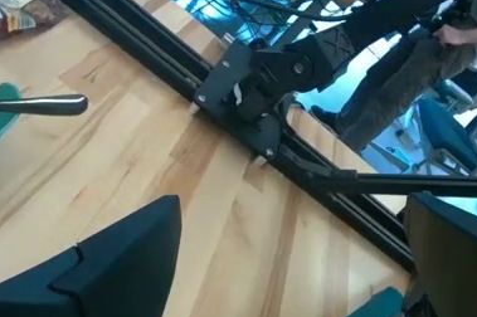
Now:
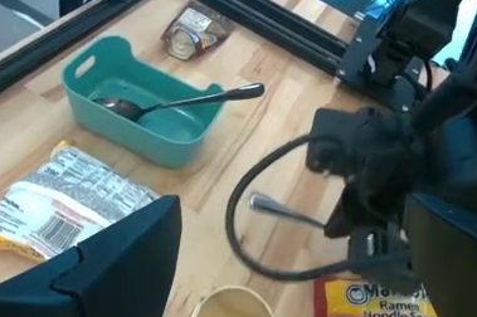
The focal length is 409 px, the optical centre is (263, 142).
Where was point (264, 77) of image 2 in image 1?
[99, 88]
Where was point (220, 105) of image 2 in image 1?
[13, 118]
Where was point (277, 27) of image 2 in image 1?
[129, 28]
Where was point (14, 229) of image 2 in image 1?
out of view
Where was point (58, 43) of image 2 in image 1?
out of view
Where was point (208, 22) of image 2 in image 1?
out of view
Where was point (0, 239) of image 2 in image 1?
out of view
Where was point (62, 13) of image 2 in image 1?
out of view
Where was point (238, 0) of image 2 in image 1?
out of view
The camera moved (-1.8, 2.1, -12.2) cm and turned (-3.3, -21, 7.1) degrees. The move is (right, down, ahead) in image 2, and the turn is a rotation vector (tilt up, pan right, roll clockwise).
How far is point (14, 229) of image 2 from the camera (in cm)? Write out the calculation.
Match in image 1: out of view, so can't triangulate
Depth ≈ 31.5 cm
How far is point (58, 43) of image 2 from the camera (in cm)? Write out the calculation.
Match in image 1: out of view, so can't triangulate
Depth ≈ 48.6 cm
